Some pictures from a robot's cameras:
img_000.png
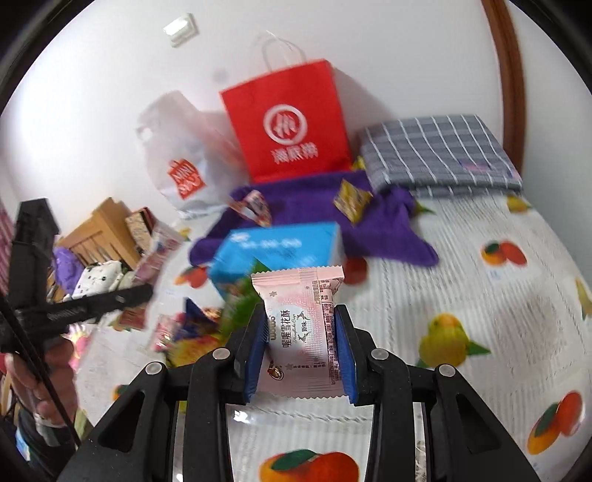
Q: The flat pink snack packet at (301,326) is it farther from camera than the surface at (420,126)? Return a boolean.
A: false
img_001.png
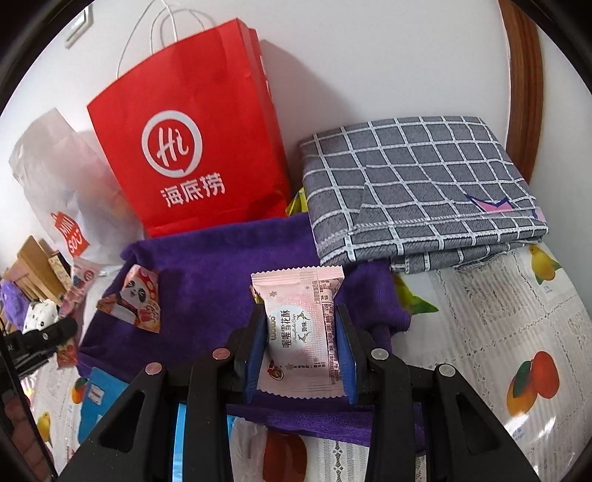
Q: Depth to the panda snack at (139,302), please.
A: 0.208 m
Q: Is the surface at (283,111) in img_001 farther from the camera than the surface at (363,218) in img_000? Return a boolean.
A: false
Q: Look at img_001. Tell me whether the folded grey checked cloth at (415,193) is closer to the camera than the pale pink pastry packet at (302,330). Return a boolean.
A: false
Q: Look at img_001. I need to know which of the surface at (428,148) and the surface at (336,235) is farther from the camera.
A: the surface at (428,148)
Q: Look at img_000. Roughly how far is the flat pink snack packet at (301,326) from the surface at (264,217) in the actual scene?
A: 0.330 m
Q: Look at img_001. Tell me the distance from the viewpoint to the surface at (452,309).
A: 0.176 m
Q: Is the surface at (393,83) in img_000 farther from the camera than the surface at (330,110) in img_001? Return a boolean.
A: true
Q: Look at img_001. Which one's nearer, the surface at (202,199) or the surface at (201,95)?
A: the surface at (201,95)
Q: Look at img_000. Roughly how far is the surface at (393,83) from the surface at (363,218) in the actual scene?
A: 0.357 m
